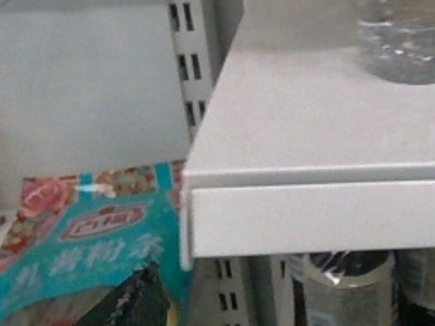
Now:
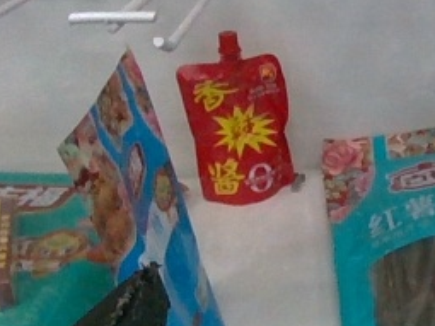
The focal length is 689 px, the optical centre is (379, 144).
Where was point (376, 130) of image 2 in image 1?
[84, 168]
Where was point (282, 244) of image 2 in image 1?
out of view
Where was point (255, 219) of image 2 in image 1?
out of view
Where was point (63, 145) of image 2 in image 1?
out of view
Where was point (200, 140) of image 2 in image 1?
out of view
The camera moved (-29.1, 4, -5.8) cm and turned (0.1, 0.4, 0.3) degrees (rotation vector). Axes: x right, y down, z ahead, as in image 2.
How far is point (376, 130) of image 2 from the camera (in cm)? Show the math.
In image 1: (84, 168)
Lens distortion: small
With the camera's turn undone = (84, 168) rotated by (-0.1, -0.4, -0.3) degrees = (78, 171)
Shift in x = 78 - 376 = -298 px
Pixels from centre = 78 - 379 = -301 px
Depth = (focal length * move right - pixels from centre * move ahead) / shift = (689 * (-29.1) - (-301) * (-5.8)) / (-298) = (-20049.9 - 1745.8) / (-298) = -21795.7 / (-298) = 73.1 cm
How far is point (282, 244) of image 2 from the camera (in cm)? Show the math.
In image 1: out of view, so can't triangulate
Depth by eye: about 63.6 cm
